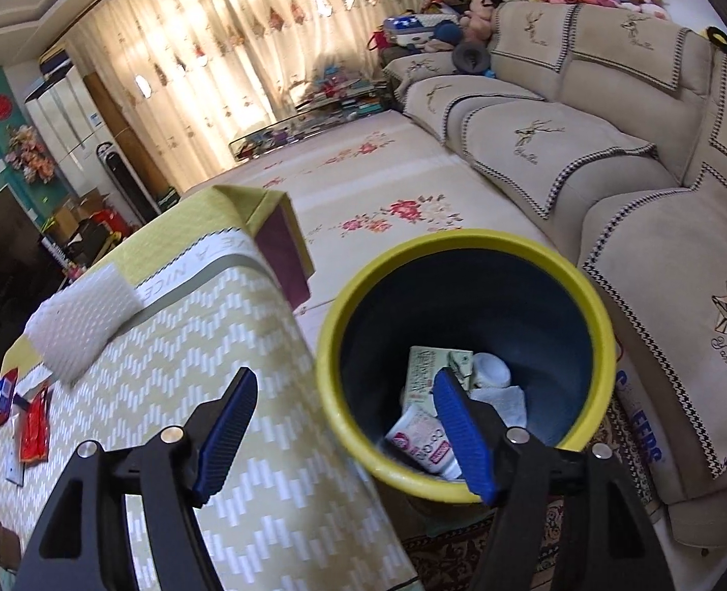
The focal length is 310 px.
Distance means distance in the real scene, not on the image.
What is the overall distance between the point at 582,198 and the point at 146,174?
9.482 ft

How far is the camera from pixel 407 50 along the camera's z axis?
1563 mm

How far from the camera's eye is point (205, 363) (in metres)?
0.199

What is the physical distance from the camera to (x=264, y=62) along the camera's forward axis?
195.4cm

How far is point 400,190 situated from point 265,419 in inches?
47.91

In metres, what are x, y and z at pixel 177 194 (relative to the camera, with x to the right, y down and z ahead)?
(-1.629, -0.898, 2.305)

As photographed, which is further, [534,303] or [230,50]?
[230,50]

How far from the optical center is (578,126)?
734mm

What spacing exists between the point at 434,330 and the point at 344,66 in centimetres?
263.4

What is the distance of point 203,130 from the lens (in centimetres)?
215.1

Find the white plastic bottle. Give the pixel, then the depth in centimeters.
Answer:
(423, 442), 26.3 centimeters

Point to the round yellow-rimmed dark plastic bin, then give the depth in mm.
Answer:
[595,313], 192 mm

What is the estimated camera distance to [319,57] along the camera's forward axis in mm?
2012

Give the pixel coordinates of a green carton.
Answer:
(436, 368)

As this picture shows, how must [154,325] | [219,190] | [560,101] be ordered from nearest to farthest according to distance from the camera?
[154,325], [219,190], [560,101]

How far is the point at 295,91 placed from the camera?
220.7cm

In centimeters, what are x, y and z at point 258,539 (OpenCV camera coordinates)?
(-5.1, 12.3, 11.5)

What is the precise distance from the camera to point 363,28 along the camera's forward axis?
6.062 feet

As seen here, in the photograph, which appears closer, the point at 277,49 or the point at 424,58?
the point at 424,58

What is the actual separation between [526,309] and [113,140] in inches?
108.05
